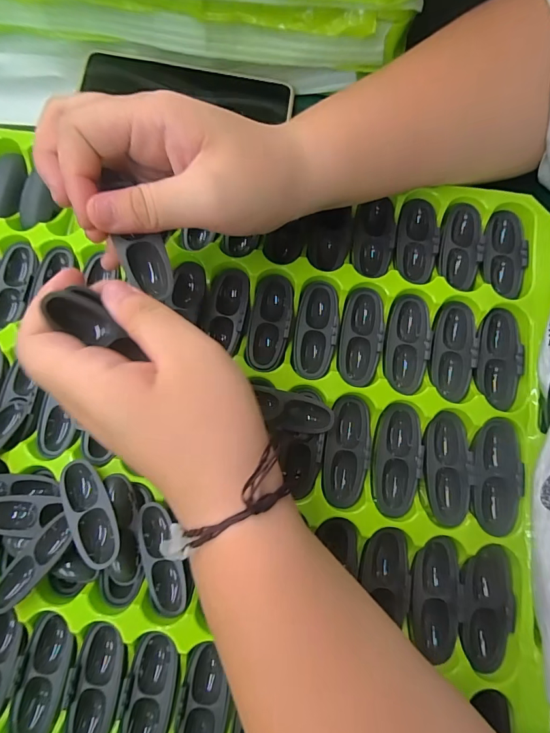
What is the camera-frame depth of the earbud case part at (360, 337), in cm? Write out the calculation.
Edge pixels: (369, 288), (355, 387)
Physical size parallel to the image plane ≈ 6.7 cm
Size in pixels = √((369 - 355)² + (387 - 288)²) = 100 px
Focal length ≈ 380 px
Distance = focal length × physical size / size in pixels = 380 × 6.7 / 100 = 25.5 cm
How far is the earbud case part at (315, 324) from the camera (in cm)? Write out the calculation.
Edge pixels: (323, 281), (309, 379)
Physical size parallel to the image plane ≈ 6.7 cm
Size in pixels = √((323 - 309)² + (379 - 281)²) = 99 px
Distance = focal length × physical size / size in pixels = 380 × 6.7 / 99 = 25.7 cm
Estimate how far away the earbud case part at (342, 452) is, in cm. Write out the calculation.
Edge pixels: (354, 395), (340, 509)
Physical size parallel to the image plane ≈ 7.2 cm
Size in pixels = √((354 - 340)² + (509 - 395)²) = 115 px
Distance = focal length × physical size / size in pixels = 380 × 7.2 / 115 = 23.8 cm
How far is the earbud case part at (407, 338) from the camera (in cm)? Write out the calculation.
Edge pixels: (413, 294), (402, 393)
Physical size parallel to the image plane ≈ 6.7 cm
Size in pixels = √((413 - 402)² + (393 - 294)²) = 100 px
Distance = focal length × physical size / size in pixels = 380 × 6.7 / 100 = 25.5 cm
